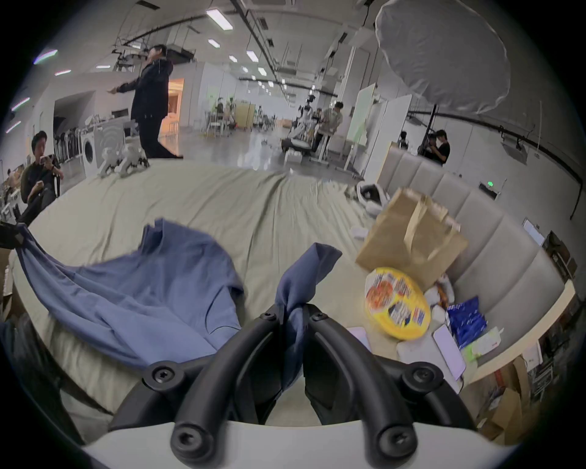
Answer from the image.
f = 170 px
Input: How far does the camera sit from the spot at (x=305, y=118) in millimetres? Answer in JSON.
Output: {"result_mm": 3311}
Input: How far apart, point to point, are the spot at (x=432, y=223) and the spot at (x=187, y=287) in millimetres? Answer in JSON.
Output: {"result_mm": 516}
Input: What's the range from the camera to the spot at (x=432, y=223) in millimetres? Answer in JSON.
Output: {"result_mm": 281}
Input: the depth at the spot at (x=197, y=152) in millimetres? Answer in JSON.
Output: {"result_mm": 3022}
